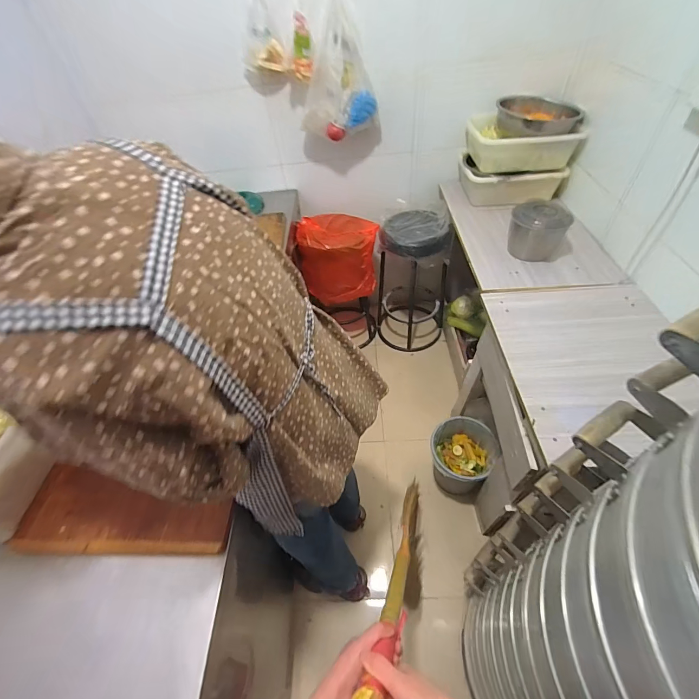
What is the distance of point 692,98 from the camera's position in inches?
35.99

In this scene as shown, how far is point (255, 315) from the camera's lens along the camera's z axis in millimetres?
452

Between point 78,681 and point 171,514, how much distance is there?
0.296 meters

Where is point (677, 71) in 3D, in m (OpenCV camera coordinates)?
(0.947, -0.804, 1.002)

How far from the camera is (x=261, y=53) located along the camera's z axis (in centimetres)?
128.0

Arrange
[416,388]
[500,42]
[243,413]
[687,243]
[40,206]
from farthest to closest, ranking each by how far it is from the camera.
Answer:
[416,388], [500,42], [687,243], [243,413], [40,206]

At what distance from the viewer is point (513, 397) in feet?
3.016

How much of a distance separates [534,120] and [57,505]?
1.885m

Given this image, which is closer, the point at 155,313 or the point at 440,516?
the point at 155,313

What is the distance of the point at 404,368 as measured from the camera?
6.369ft

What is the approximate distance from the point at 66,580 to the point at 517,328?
1.236m

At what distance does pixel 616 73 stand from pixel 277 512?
168.8 cm

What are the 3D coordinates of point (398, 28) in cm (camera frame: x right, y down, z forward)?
(18.1, -120.0, 128.4)

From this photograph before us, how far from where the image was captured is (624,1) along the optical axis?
1055mm

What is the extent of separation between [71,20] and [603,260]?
244.1cm

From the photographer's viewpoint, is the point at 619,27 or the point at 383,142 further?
the point at 383,142

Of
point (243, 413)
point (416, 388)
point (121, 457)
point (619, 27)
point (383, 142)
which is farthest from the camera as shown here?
point (416, 388)

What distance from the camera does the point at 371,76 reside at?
1390 mm

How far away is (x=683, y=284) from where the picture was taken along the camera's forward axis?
37.28 inches

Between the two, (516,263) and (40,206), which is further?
(516,263)

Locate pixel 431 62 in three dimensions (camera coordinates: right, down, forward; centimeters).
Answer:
(32.3, -113.7, 136.1)

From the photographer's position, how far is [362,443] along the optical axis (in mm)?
1598

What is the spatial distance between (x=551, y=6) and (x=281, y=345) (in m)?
1.542
